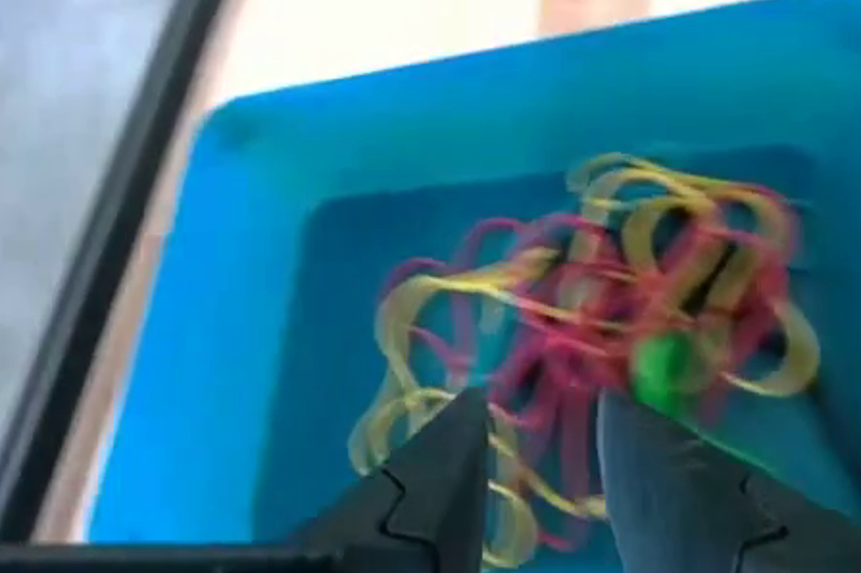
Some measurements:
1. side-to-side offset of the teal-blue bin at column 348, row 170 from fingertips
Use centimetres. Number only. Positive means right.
-7.4
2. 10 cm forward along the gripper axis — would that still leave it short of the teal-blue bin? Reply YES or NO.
YES
